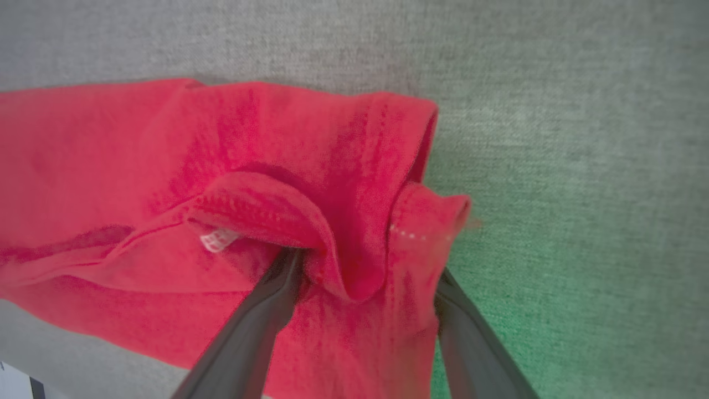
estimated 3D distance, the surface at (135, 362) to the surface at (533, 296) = 20.3 cm
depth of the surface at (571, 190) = 7.8 cm
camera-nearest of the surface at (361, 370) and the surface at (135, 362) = the surface at (361, 370)
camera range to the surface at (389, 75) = 8.7 cm
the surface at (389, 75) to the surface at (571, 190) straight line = 6.5 cm
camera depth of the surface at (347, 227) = 8.6 cm
